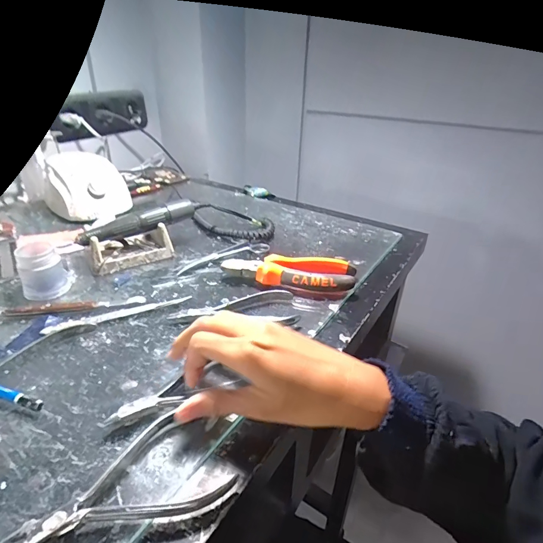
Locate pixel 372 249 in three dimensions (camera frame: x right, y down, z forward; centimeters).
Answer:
(14.2, -3.1, 51.3)

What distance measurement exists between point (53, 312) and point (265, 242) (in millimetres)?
264

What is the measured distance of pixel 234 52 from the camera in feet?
2.593

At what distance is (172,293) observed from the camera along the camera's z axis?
40.4 cm

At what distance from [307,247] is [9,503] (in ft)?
1.320

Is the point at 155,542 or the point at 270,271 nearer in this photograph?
the point at 155,542

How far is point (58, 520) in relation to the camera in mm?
196

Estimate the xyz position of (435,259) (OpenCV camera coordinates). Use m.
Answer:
(0.360, -0.027, 0.801)

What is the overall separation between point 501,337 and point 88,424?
31.81 inches

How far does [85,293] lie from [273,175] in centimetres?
68.0

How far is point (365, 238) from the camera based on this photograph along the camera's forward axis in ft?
1.783

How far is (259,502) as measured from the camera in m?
0.343

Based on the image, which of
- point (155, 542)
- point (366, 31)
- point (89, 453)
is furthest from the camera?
point (366, 31)

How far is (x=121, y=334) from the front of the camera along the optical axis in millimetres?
343

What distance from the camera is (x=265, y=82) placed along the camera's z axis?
85.3 cm

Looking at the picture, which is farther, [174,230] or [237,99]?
[237,99]

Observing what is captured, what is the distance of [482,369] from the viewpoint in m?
0.810

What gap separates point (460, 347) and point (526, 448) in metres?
0.589

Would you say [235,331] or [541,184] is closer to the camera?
[235,331]

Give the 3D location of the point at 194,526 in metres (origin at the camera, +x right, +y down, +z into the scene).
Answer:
(-0.044, 0.145, 0.208)

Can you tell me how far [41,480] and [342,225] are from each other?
485mm

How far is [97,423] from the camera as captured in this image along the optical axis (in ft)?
0.855

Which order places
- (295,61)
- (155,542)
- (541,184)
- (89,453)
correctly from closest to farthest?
(155,542), (89,453), (541,184), (295,61)
